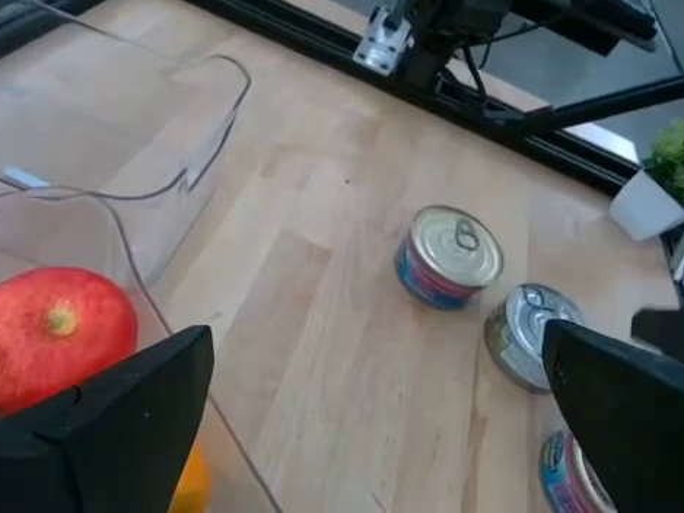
The apple located at x=53, y=331 is located 17 centimetres from the end effector's fingertips.
